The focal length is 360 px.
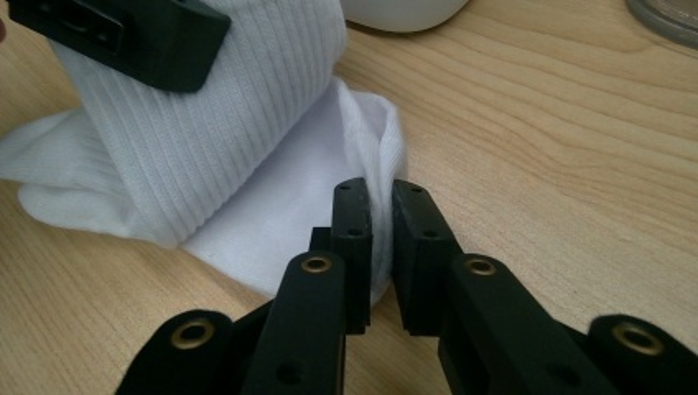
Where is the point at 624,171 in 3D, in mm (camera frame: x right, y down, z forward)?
(92, -8, 118)

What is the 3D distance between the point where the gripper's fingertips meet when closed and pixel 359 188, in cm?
1.9

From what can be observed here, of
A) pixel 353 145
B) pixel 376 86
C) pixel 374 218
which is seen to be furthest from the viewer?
pixel 376 86

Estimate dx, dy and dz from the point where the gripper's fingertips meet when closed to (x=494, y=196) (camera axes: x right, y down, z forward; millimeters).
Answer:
(41, -7, 8)

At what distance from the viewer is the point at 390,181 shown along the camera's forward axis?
0.103 metres

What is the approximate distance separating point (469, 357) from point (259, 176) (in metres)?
0.083

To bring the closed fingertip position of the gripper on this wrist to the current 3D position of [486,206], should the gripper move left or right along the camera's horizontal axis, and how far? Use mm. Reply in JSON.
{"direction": "right", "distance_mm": 37}

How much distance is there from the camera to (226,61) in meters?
0.095

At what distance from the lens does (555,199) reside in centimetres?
11.7

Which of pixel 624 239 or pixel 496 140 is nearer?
pixel 624 239

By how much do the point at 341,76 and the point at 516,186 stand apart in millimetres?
86

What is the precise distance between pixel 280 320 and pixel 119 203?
9.0cm

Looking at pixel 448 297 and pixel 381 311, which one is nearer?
pixel 448 297

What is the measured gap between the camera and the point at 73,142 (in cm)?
13.3

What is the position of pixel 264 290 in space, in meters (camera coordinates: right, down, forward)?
(-0.023, 0.025, 0.097)

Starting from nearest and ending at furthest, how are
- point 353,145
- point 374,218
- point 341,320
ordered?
point 341,320
point 374,218
point 353,145

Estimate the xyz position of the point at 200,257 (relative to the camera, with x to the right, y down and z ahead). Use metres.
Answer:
(-0.045, 0.018, 0.108)

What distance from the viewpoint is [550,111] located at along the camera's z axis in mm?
133

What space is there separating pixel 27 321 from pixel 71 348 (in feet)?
0.073

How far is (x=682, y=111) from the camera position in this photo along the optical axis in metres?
0.126

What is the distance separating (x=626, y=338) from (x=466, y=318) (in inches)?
0.93

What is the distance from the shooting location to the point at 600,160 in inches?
4.77

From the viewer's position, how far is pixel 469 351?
0.065 meters

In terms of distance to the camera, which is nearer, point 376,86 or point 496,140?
point 496,140

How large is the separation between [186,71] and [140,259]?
0.250 ft

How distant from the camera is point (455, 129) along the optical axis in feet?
0.445

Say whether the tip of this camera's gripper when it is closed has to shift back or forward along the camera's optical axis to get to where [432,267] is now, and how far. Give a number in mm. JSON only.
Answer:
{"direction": "back", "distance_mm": 39}
